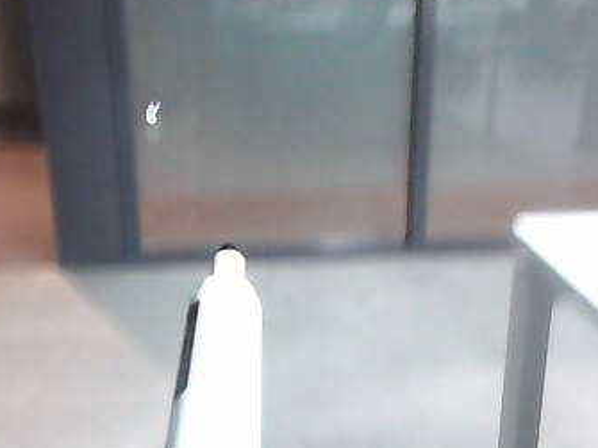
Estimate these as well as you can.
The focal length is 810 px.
1. Point x=304, y=250 is how far from the camera? Answer in meters.
about 2.56 m
2. So how far away from us is point x=250, y=334 in this picture? Answer in meters.
about 0.15 m
3. How far are point x=304, y=250 and point x=536, y=331 from each other? Answer in meters.
about 1.68 m
